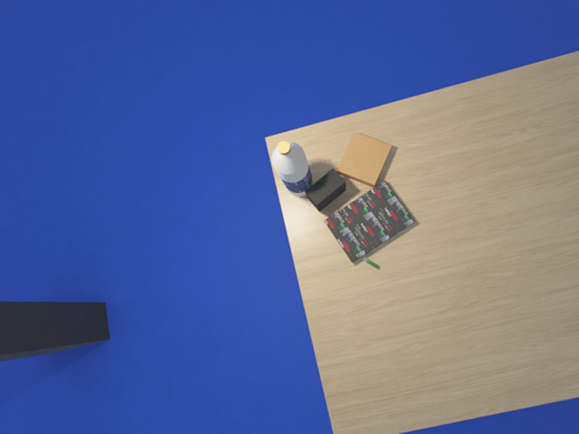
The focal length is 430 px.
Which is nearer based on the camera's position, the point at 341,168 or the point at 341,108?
the point at 341,168

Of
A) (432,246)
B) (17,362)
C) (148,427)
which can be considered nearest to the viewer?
(432,246)

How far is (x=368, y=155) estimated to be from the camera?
128.8 centimetres

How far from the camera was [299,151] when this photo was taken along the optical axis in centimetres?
109.1

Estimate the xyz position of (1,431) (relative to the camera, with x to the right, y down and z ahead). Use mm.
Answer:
(-1388, 1033, 2082)

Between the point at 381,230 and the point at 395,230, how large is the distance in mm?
39

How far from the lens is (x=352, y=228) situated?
1.266 meters

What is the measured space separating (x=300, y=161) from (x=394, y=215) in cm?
34.8

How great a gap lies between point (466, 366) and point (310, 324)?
43.6 cm

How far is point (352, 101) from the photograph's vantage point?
7.055 feet

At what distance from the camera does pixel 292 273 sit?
202.7cm

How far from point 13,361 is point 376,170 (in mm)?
2030

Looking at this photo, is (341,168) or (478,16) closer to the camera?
(341,168)

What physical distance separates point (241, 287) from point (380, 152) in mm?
1053

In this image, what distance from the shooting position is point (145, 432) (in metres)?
1.982

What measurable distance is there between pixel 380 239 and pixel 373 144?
285mm

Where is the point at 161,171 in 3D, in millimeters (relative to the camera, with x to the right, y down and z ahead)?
(-662, -237, 2229)

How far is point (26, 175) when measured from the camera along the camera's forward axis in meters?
2.342

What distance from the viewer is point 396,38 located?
218.3 cm

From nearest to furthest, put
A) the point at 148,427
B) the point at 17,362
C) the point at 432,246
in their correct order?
1. the point at 432,246
2. the point at 148,427
3. the point at 17,362

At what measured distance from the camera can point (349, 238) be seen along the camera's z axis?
1.261 metres

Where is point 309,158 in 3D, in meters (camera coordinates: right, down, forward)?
(0.062, -0.182, 1.349)

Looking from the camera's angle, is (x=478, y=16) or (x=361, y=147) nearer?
(x=361, y=147)
